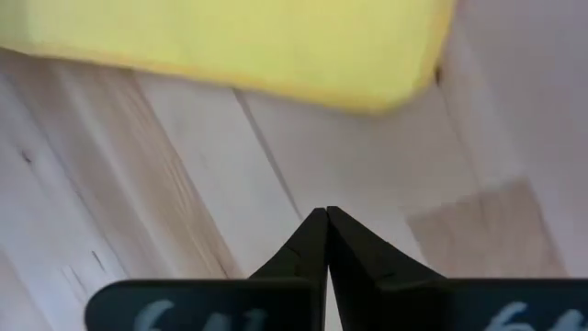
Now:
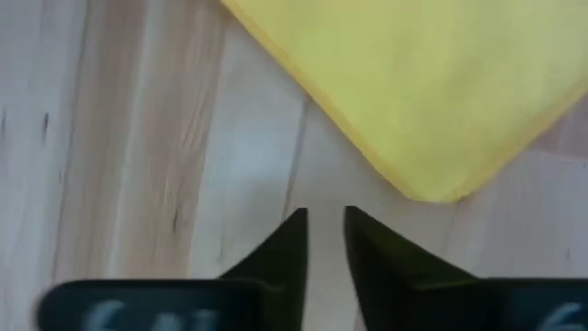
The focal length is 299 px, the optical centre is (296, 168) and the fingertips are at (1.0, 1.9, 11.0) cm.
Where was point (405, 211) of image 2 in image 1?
[393, 133]
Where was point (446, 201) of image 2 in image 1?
[423, 86]
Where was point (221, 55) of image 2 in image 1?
[152, 109]
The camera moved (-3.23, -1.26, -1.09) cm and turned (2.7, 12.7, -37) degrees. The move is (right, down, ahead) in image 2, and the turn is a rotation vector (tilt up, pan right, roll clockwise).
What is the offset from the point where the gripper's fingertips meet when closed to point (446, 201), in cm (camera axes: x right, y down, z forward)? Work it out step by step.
Match in image 1: (423, 86)
Lens distortion: small
Corrected for the turn = (423, 86) rotated by (-2.7, -12.7, 37) degrees = (371, 171)
Shift in x = 371 - 446 = -75 px
Pixels from centre = 371 - 296 = 75 px
Depth = (focal length · move right - pixels from centre · move ahead) / shift = (299 · (-3.23) - 75 · (-1.09)) / (-75) = (-965.77 - (-81.75)) / (-75) = -884.02 / (-75) = 11.8 cm
Right of the camera = (x - centre x) · depth / focal length = (446 - 296) · 11.8 / 299 = 5.9 cm
Down from the camera = (y - centre y) · depth / focal length = (201 - 168) · 11.8 / 299 = 1.3 cm
From the fingertips = (right, down, depth) - fingertips = (5.9, 1.3, 11.8) - (1.0, 1.9, 11.0) = (4.9, -0.6, 0.8) cm
Would closing now pinch that exact spot? maybe
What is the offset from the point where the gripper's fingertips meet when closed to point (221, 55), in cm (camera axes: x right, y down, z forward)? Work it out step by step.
Match in image 1: (152, 109)
Lens distortion: small
Corrected for the turn = (152, 109) rotated by (-2.7, -12.7, 37) degrees = (139, 12)
Shift in x = 139 - 221 = -82 px
Pixels from centre = 139 - 296 = -157 px
Depth = (focal length · move right - pixels from centre · move ahead) / shift = (299 · (-3.23) - (-157) · (-1.09)) / (-82) = (-965.77 - 171.13) / (-82) = -1136.9 / (-82) = 13.9 cm
Right of the camera = (x - centre x) · depth / focal length = (221 - 296) · 13.9 / 299 = -3.5 cm
Down from the camera = (y - centre y) · depth / focal length = (55 - 168) · 13.9 / 299 = -5.3 cm
From the fingertips = (right, down, depth) - fingertips = (-3.5, -5.3, 13.9) - (1.0, 1.9, 11.0) = (-4.5, -7.2, 2.9) cm
Would closing now pinch that exact spot? no
